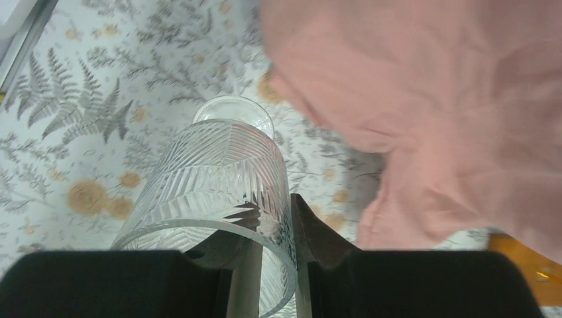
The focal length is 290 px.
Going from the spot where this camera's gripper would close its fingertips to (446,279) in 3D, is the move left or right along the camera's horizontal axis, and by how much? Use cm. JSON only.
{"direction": "right", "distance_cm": 2.1}

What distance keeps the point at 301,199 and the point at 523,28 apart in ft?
0.561

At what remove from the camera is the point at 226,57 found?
1.124 ft

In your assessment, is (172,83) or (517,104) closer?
(517,104)

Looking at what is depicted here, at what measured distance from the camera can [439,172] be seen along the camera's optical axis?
1.148 feet

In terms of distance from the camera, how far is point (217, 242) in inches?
3.25

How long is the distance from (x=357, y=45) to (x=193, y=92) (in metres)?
0.202

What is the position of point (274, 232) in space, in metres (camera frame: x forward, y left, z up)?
(0.097, 0.003, -0.024)

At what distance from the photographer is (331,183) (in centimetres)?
39.6

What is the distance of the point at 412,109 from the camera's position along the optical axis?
0.900ft

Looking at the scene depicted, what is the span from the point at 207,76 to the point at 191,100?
0.035 metres

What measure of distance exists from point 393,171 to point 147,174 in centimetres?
29.2

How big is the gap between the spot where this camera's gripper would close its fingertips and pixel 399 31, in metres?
0.160

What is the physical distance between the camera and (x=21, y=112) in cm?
31.8

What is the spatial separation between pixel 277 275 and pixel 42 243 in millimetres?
376

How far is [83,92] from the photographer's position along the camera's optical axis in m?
0.324

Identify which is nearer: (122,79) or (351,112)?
(351,112)

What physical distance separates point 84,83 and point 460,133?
0.410 m

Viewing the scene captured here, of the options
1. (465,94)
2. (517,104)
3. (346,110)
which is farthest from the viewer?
(346,110)

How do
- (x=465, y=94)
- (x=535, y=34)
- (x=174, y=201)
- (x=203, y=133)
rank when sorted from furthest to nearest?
1. (x=465, y=94)
2. (x=535, y=34)
3. (x=203, y=133)
4. (x=174, y=201)

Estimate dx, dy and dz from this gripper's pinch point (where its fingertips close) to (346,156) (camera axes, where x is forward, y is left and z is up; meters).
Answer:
(0.243, -0.090, 0.026)

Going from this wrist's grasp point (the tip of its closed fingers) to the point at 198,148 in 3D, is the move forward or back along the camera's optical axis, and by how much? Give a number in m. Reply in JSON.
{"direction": "back", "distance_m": 0.029}

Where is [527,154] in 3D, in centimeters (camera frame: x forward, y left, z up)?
(21.5, -18.8, 0.6)

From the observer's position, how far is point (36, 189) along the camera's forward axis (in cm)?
33.5

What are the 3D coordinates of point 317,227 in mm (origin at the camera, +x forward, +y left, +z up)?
(96, -12, -22)

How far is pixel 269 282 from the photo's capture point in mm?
122
